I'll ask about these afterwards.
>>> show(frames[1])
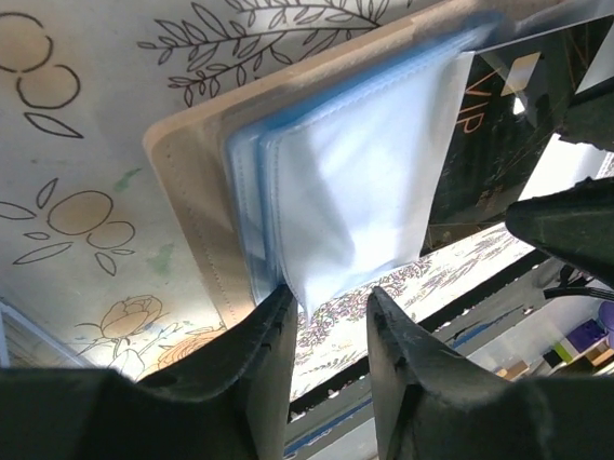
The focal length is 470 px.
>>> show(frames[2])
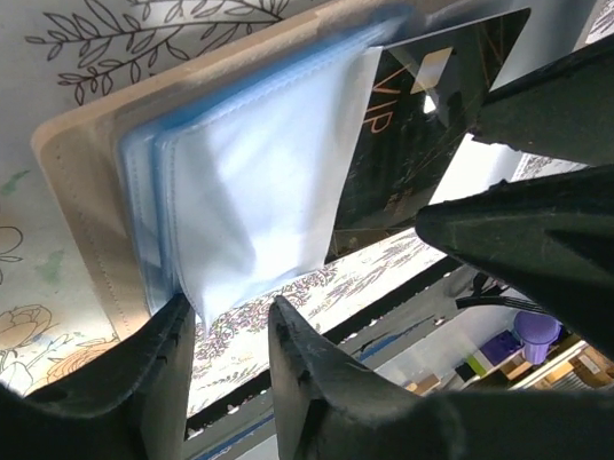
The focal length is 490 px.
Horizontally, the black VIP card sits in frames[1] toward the right.
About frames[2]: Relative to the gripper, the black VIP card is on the right.
